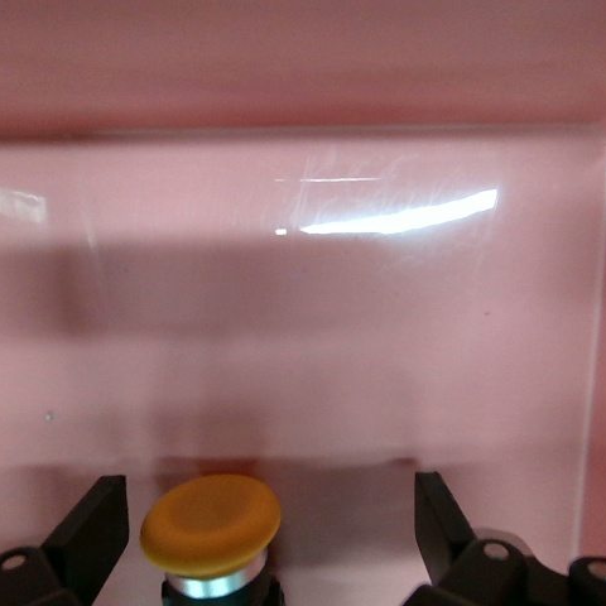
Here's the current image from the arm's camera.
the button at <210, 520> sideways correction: left 1.6 centimetres
